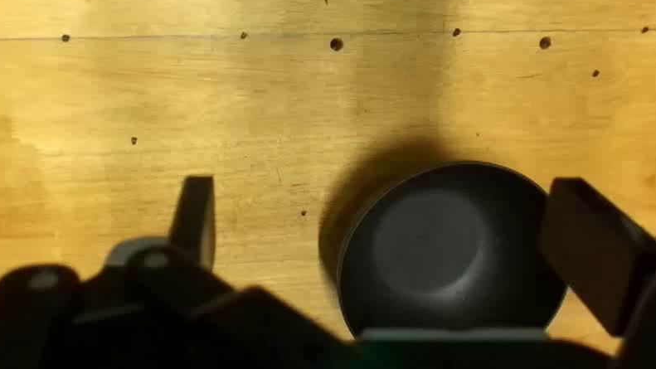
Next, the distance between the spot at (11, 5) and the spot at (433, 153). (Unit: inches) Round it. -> About 13 in apart.
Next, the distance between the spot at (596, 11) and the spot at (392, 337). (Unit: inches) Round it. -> About 18 in apart.
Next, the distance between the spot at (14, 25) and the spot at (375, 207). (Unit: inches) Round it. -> About 12 in apart.
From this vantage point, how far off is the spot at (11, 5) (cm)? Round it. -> Roughly 42 cm from the viewpoint.
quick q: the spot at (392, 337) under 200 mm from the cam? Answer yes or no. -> yes
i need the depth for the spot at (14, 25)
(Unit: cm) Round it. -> It's roughly 43 cm from the lens.
